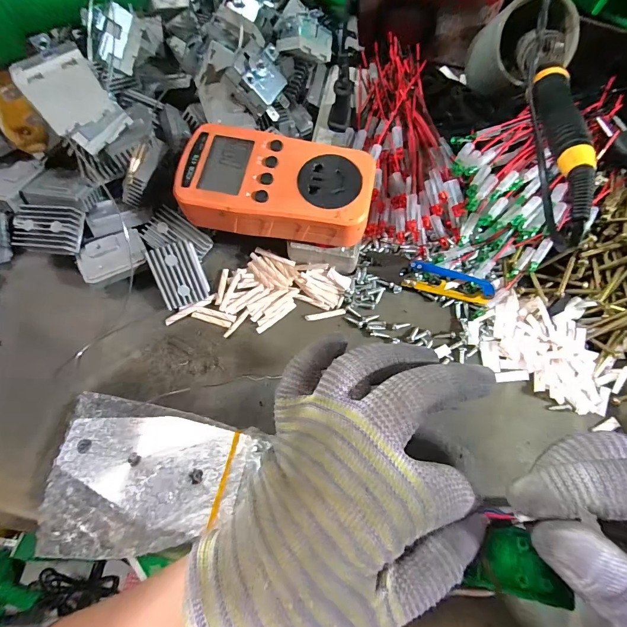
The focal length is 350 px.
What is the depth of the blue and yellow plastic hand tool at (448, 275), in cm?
27.1
